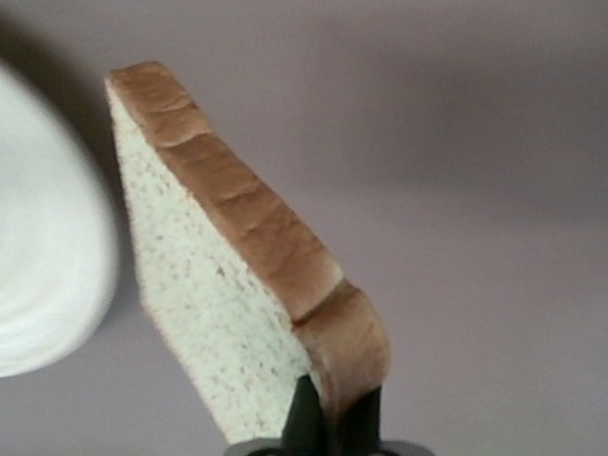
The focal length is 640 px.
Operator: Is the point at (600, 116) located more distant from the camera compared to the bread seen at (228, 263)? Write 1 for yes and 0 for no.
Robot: 1
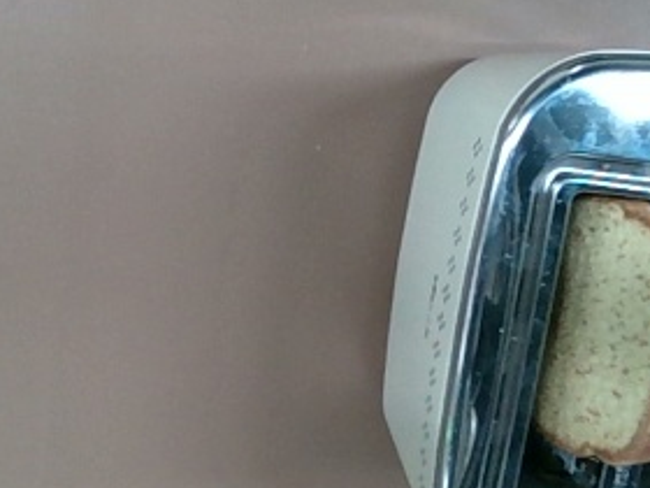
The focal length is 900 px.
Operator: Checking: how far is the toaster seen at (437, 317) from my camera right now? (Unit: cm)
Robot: 41.8cm
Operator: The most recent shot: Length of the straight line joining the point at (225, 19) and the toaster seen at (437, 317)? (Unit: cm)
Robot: 22.0cm
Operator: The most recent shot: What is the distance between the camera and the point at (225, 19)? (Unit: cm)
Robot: 51.7cm
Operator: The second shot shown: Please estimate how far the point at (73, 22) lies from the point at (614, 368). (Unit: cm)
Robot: 34.7cm
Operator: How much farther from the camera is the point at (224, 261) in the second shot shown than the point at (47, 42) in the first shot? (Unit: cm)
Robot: 14.2cm
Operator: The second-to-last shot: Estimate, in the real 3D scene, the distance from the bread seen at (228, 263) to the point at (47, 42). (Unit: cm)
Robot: 30.3cm
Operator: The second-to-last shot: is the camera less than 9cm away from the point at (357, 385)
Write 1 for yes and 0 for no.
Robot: 0
